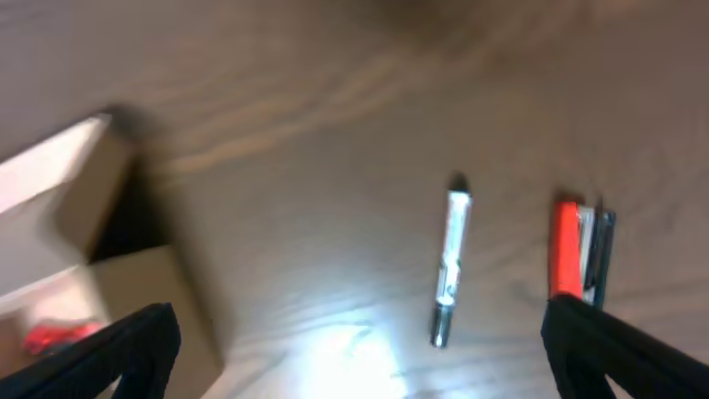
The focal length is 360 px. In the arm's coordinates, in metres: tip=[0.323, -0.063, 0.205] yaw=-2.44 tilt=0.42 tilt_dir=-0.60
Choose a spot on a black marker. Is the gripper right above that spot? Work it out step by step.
Black marker: at (450, 266)
Going straight down, the gripper lands at: (382, 232)
Offset right in the picture ~ 0.058 m
Offset up in the picture ~ -0.028 m
Picture right, in the arm's axes = (cos(yaw), sin(yaw)) = (cos(-2.44), sin(-2.44)) = (-0.764, -0.645)
Picture up, in the arm's axes = (-sin(yaw), cos(yaw)) = (0.645, -0.764)
Move = offset right * picture right + offset up * picture up = 0.058 * (-0.764, -0.645) + (-0.028) * (0.645, -0.764) = (-0.062, -0.016) m
New position = tip + move = (0.323, -0.063) + (-0.062, -0.016) = (0.261, -0.079) m
Length of the move = sqrt((-0.062)**2 + (-0.016)**2) = 0.064 m
Lined up (within 0.02 m)? 0.064 >= 0.02, so no
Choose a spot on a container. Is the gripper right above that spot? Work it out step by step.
Container: at (105, 211)
Going straight down, the gripper lands at: (382, 232)
Offset right in the picture ~ -0.221 m
Offset up in the picture ~ 0.019 m
Picture right, in the arm's axes = (cos(yaw), sin(yaw)) = (cos(-2.44), sin(-2.44)) = (-0.764, -0.645)
Picture up, in the arm's axes = (-sin(yaw), cos(yaw)) = (0.645, -0.764)
Move = offset right * picture right + offset up * picture up = -0.221 * (-0.764, -0.645) + 0.019 * (0.645, -0.764) = (0.181, 0.128) m
New position = tip + move = (0.323, -0.063) + (0.181, 0.128) = (0.504, 0.065) m
Length of the move = sqrt(0.181**2 + 0.128**2) = 0.222 m
Lined up (within 0.02 m)? 0.222 >= 0.02, so no
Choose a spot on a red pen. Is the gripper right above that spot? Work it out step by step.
Red pen: at (567, 249)
Going straight down, the gripper lands at: (382, 232)
Offset right in the picture ~ 0.143 m
Offset up in the picture ~ -0.009 m
Picture right, in the arm's axes = (cos(yaw), sin(yaw)) = (cos(-2.44), sin(-2.44)) = (-0.764, -0.645)
Picture up, in the arm's axes = (-sin(yaw), cos(yaw)) = (0.645, -0.764)
Move = offset right * picture right + offset up * picture up = 0.143 * (-0.764, -0.645) + (-0.009) * (0.645, -0.764) = (-0.115, -0.085) m
New position = tip + move = (0.323, -0.063) + (-0.115, -0.085) = (0.208, -0.148) m
Length of the move = sqrt((-0.115)**2 + (-0.085)**2) = 0.143 m
Lined up (within 0.02 m)? 0.143 >= 0.02, so no
